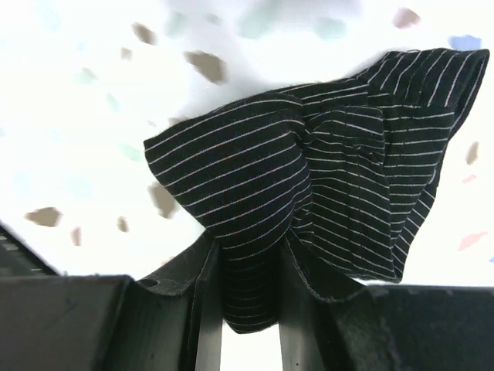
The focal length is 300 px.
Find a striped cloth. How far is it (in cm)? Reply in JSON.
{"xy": [328, 165], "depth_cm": 13.2}
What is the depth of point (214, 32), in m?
0.132
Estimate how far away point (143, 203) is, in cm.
15.8
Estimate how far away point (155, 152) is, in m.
0.110
